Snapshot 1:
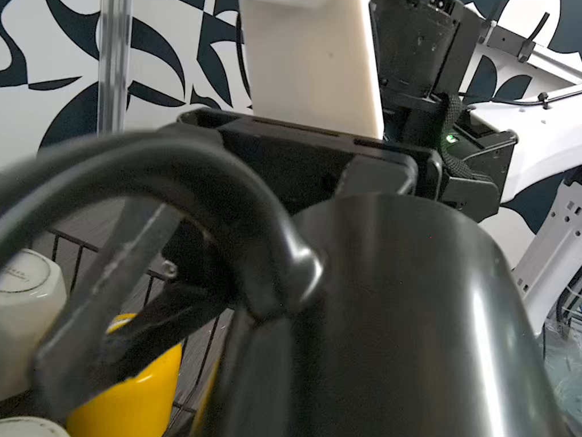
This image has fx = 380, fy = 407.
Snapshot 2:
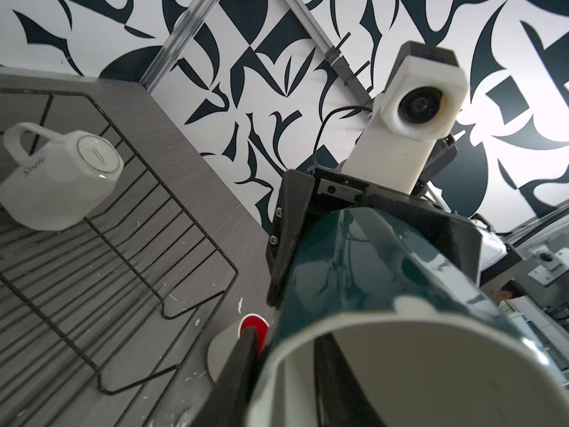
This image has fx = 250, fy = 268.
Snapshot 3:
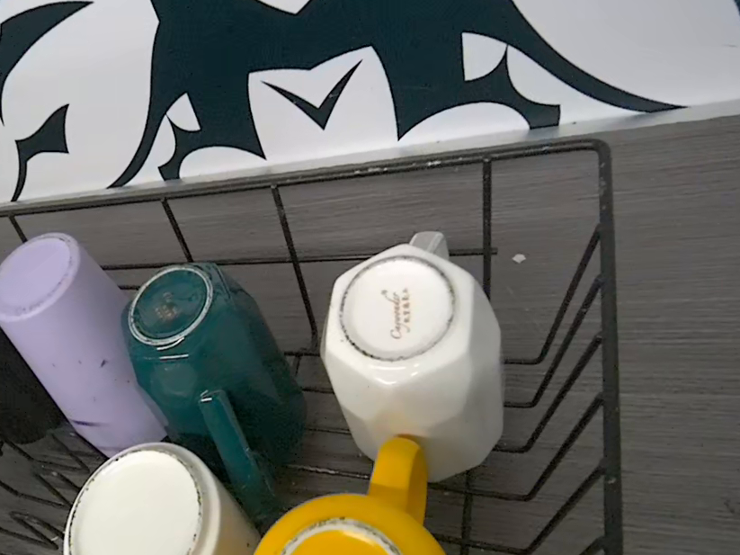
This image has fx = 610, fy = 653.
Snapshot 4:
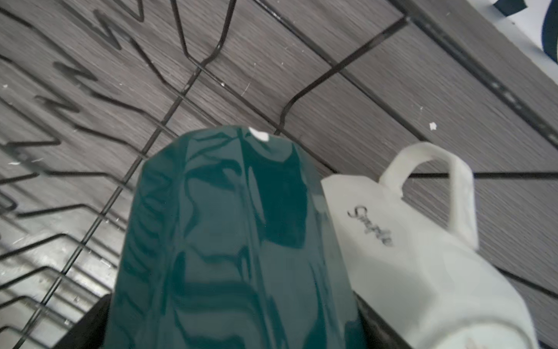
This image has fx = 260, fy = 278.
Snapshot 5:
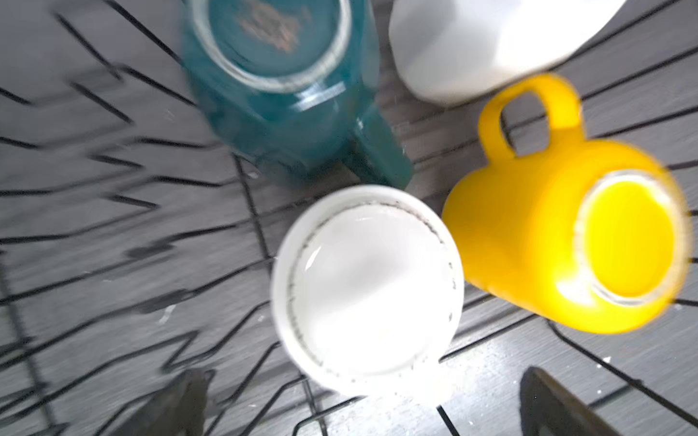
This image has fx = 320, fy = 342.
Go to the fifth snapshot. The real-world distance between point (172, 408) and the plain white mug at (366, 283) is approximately 77 millimetres.
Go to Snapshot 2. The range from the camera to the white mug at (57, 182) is 258 millimetres.
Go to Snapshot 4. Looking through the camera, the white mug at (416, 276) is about 119 millimetres away.
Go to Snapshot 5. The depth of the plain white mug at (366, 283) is 136 millimetres.
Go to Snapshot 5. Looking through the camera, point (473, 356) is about 253 millimetres away.
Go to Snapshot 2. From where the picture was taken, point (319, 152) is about 733 millimetres away.
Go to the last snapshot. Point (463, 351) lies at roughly 252 millimetres from the camera.
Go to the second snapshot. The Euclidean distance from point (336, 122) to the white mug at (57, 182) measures 625 millimetres.
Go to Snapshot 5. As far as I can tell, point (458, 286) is 141 millimetres from the camera.
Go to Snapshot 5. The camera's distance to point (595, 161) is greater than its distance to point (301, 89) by 30 millimetres.
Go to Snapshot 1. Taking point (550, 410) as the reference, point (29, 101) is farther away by 660 millimetres.
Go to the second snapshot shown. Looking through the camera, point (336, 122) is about 695 millimetres away.
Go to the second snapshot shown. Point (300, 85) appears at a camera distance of 673 millimetres.
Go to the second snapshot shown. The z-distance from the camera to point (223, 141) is 770 millimetres.
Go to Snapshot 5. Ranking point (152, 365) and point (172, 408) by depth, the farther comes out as point (152, 365).
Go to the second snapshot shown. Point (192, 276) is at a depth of 471 millimetres.
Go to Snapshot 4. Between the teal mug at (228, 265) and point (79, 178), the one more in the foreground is the teal mug at (228, 265).
